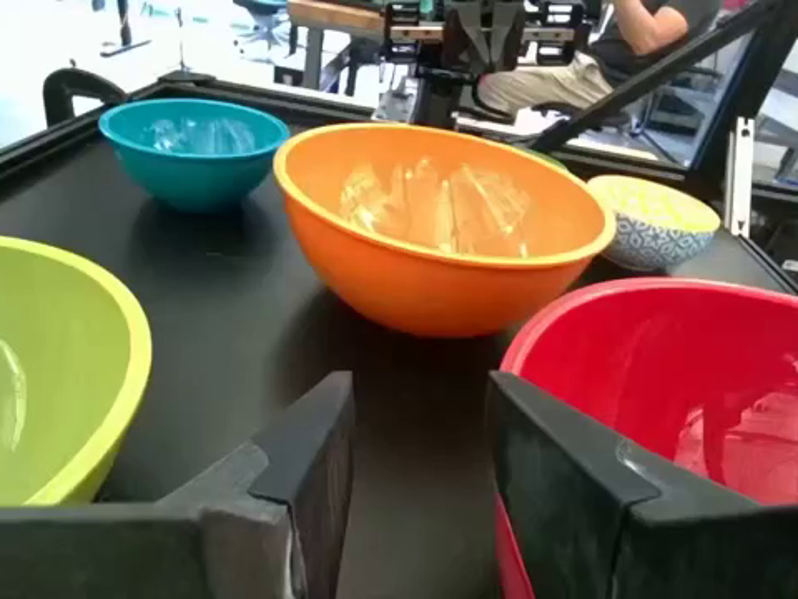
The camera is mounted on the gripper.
Carrying the orange bowl at pixel [453, 232] to the red bowl at pixel [670, 355] means a horizontal move to the right in the frame.
In image terms, the vertical direction the orange bowl at pixel [453, 232] must move to reach the red bowl at pixel [670, 355] is down.
Distance to the camera of the red bowl at pixel [670, 355], compared with the orange bowl at pixel [453, 232]: closer.
